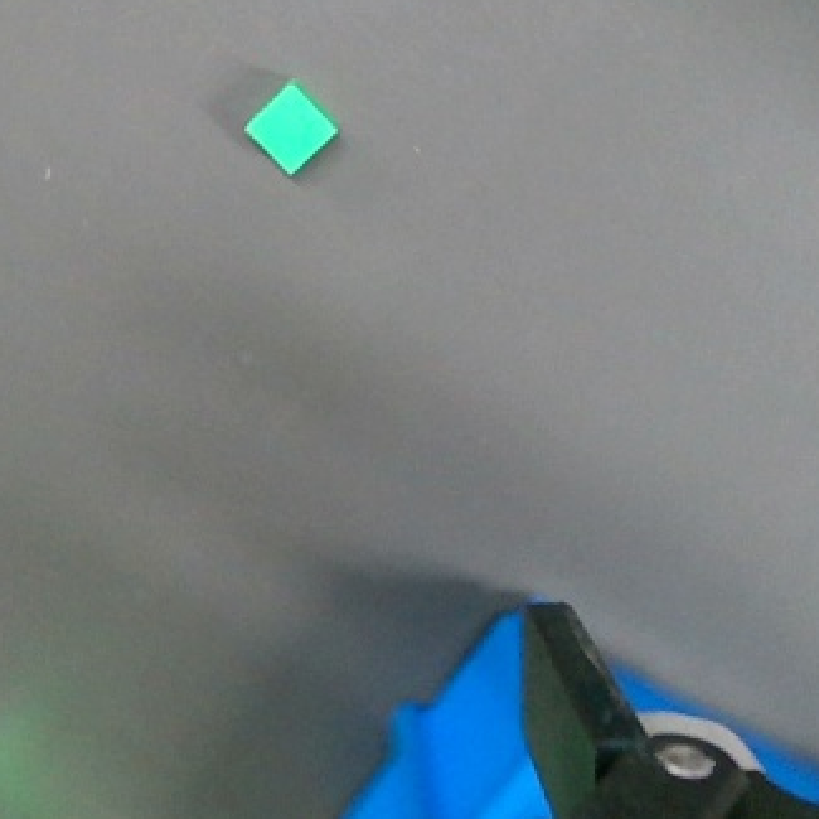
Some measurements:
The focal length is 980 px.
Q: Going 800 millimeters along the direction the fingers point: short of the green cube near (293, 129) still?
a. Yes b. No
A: b. No
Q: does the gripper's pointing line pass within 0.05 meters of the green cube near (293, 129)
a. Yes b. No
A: b. No
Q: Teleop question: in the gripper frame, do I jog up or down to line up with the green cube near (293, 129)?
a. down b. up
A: b. up
